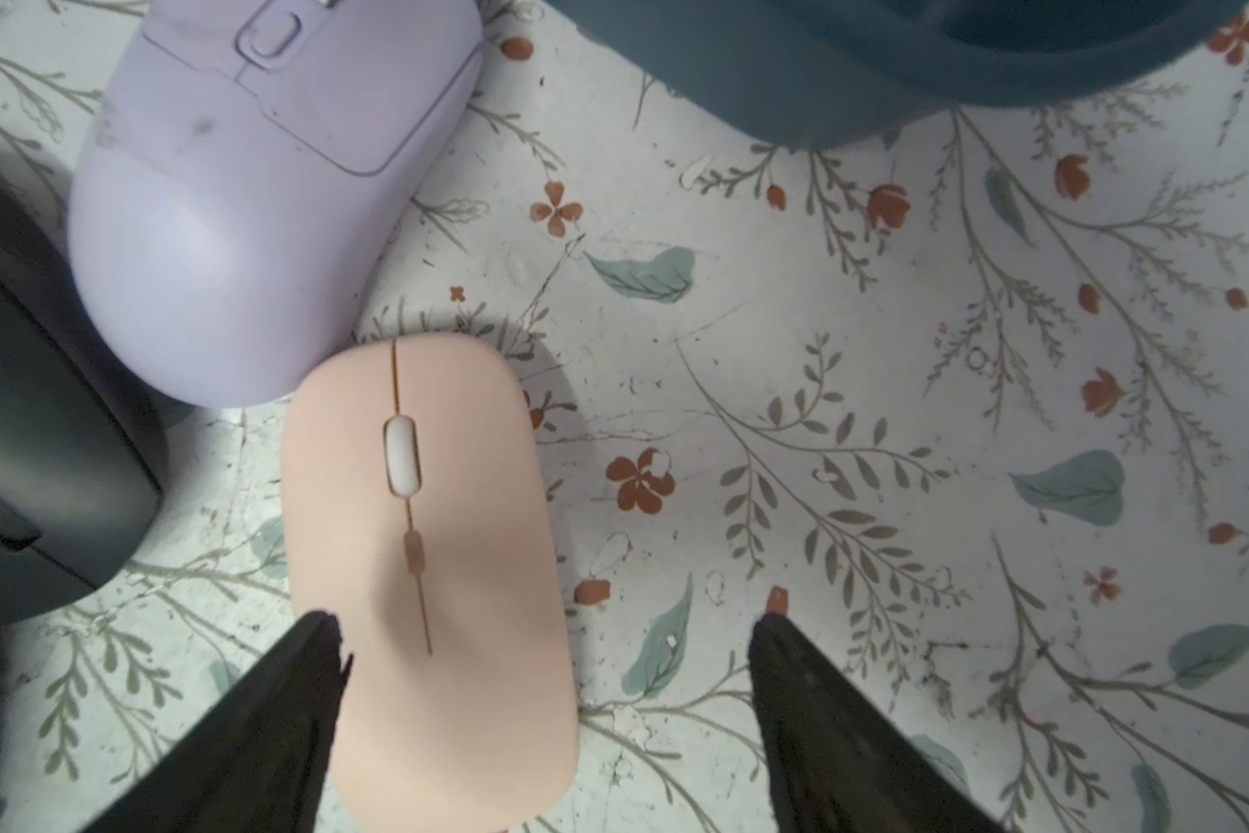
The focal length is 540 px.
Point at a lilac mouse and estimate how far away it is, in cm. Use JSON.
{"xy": [279, 200], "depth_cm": 10.1}
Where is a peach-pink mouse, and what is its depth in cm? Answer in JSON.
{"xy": [431, 552], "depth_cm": 11.9}
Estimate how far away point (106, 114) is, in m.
0.100
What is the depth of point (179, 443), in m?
0.133
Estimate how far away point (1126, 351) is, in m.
0.152
